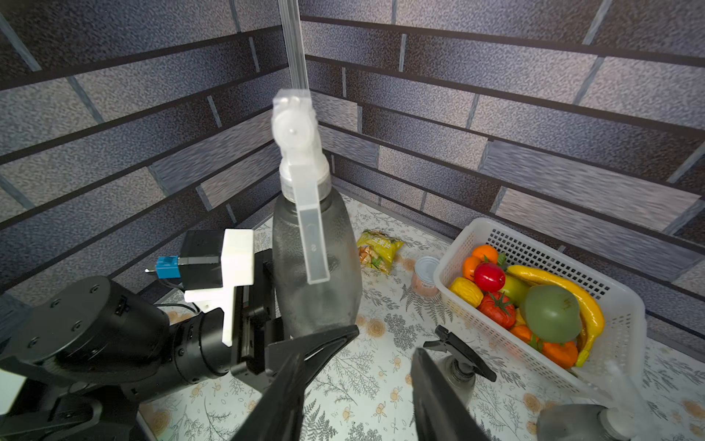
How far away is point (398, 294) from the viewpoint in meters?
0.622

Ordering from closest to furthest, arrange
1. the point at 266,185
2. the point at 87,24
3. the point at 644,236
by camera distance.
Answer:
1. the point at 87,24
2. the point at 644,236
3. the point at 266,185

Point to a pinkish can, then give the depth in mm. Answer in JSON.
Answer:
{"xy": [425, 275], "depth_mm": 589}

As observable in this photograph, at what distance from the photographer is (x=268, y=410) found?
0.220 feet

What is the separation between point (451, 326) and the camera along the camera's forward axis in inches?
22.32

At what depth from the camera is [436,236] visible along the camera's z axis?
77.2 centimetres

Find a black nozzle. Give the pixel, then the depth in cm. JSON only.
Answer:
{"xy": [460, 352], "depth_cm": 33.5}

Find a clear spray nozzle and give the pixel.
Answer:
(297, 144)

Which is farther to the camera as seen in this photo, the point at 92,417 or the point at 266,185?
the point at 266,185

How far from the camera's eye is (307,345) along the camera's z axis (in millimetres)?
200

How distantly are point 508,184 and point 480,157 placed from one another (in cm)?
8.9

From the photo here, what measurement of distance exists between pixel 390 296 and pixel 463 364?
27.8cm

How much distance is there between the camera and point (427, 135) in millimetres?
644

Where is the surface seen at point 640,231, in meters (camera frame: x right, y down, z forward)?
(0.576, 0.017, 0.497)

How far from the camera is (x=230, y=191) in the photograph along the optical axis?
71.5cm

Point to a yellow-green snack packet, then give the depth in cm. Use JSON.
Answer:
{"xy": [379, 246], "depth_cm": 67.1}

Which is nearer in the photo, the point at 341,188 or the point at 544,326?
the point at 544,326

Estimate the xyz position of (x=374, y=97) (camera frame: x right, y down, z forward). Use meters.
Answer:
(0.051, -0.317, 0.668)

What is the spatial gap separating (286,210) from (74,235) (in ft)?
1.935

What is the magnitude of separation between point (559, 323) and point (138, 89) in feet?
2.875

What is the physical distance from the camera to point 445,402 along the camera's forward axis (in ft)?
0.225
